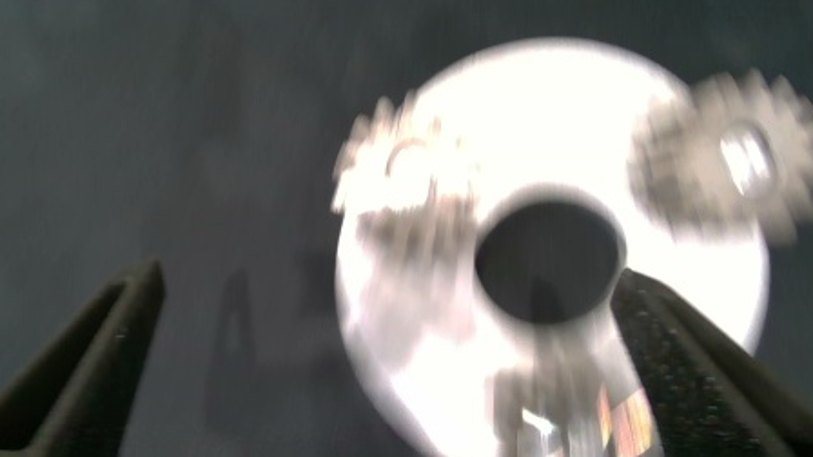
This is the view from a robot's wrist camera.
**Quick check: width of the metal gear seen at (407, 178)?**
49 millimetres.

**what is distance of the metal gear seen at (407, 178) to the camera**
189 millimetres.

